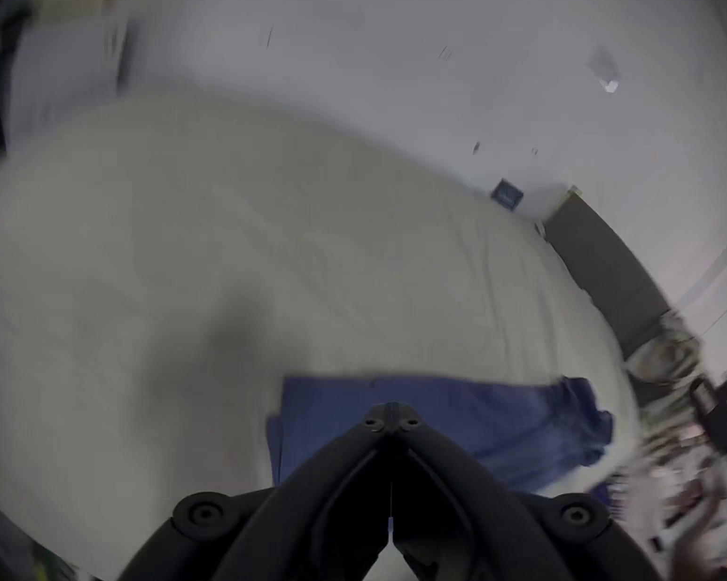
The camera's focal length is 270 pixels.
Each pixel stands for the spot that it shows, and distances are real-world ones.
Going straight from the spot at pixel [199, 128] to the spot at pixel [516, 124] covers 45.9 inches.
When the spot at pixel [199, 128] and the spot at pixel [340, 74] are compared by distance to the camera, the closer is the spot at pixel [199, 128].
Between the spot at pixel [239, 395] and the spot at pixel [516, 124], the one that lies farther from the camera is the spot at pixel [516, 124].
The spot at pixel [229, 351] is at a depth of 8.8 inches.
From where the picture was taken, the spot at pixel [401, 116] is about 36.0 inches away.
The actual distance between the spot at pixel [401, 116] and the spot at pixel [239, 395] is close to 42.6 inches.
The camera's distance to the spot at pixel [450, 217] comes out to 24.3 inches.
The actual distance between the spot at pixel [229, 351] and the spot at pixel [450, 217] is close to 22.4 inches.
